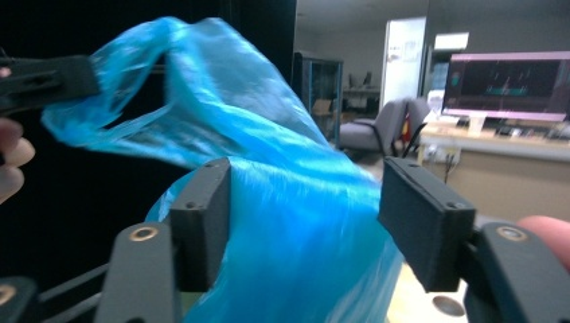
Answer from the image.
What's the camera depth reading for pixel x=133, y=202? 1.27 m
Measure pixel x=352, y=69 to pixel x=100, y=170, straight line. 6.82 m
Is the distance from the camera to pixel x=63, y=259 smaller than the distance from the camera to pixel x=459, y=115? yes
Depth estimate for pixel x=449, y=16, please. 5.92 m
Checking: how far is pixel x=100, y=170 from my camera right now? 1.13 m
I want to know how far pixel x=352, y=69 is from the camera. 7.10 m
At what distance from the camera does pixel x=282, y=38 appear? 1.42 m
